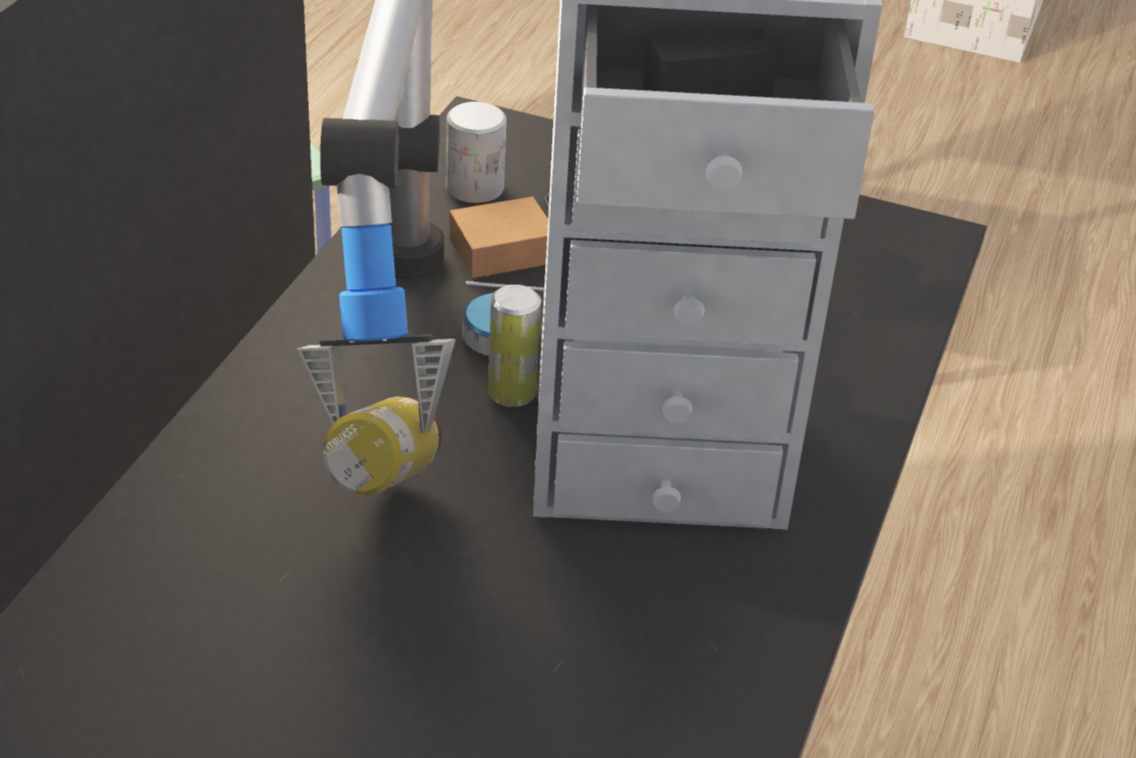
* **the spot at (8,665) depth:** 1.6 m
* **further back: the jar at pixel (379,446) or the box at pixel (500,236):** The box
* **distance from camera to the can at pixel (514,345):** 1.9 m
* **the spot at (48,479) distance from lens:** 2.2 m
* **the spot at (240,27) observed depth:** 2.3 m
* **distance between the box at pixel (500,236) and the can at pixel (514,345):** 0.3 m
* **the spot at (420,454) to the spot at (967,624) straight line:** 1.6 m
